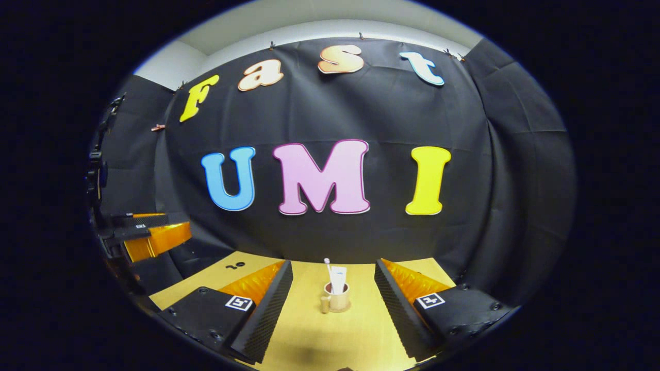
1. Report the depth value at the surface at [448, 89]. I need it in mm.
492mm
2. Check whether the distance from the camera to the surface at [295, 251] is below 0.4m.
no
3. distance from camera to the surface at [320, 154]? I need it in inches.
23.9in
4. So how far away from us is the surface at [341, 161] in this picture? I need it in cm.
60.3cm
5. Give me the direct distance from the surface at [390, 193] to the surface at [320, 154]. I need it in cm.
31.5cm
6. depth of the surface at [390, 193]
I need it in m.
0.605m
